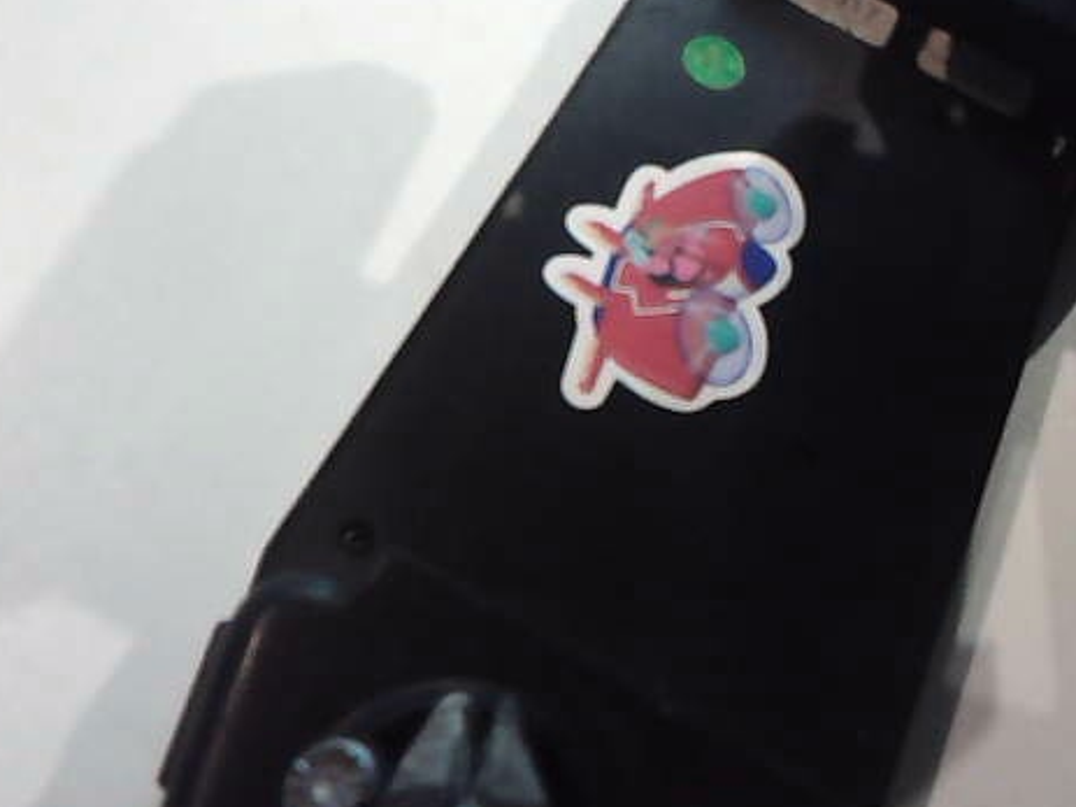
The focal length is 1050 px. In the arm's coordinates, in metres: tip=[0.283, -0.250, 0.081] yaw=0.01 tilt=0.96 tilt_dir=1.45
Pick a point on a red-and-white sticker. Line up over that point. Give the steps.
Red-and-white sticker: pixel (665, 282)
Going straight down, the gripper lands at: (427, 773)
Gap right in the picture ≈ 0.027 m
Gap up in the picture ≈ 0.064 m
Picture right, in the arm's axes = (cos(yaw), sin(yaw)) = (cos(0.01), sin(0.01)) = (1.000, 0.010)
Picture up, in the arm's axes = (-sin(yaw), cos(yaw)) = (-0.010, 1.000)
Move = gap right · picture right + gap up · picture up = 0.027 · (1.000, 0.010) + 0.064 · (-0.010, 1.000) = (0.026, 0.064) m
New position = tip + move = (0.283, -0.250) + (0.026, 0.064) = (0.309, -0.186) m
Distance to move = √(0.026² + 0.064²) = 0.069 m
Lined up already (within 0.02 m)? 0.069 ≥ 0.02, so no
